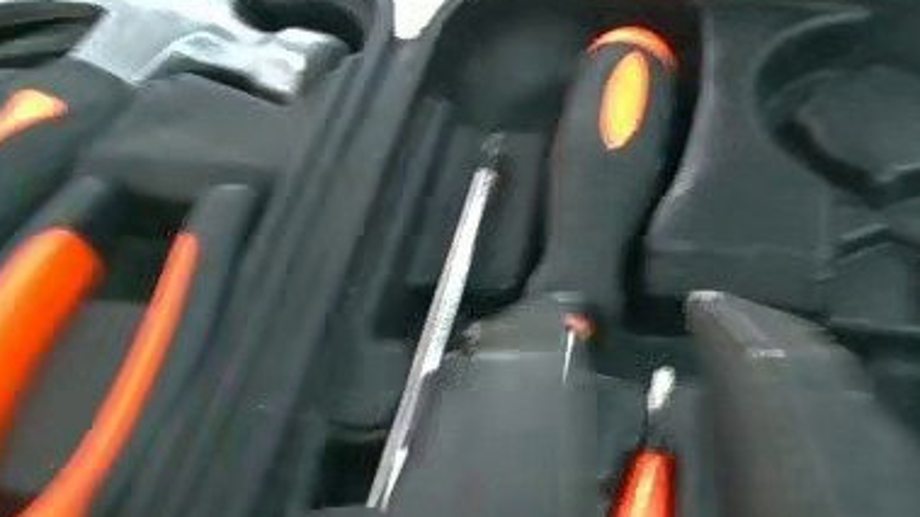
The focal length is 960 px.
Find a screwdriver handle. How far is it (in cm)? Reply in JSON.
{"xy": [615, 129], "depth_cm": 20.5}
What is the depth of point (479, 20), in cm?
23.7
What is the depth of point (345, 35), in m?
0.24
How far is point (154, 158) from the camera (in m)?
0.21
